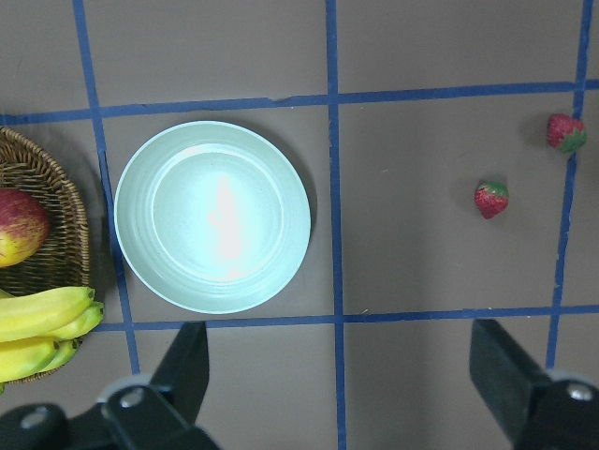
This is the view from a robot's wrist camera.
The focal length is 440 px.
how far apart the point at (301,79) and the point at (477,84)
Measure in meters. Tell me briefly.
The distance is about 0.171 m.

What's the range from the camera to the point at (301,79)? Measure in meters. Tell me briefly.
0.427 m from the camera.

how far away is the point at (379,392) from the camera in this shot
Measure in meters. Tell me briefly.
It's 0.511 m away.

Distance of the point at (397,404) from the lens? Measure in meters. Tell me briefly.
About 0.514 m from the camera.

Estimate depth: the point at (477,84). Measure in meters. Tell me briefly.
The point at (477,84) sits about 0.424 m away.

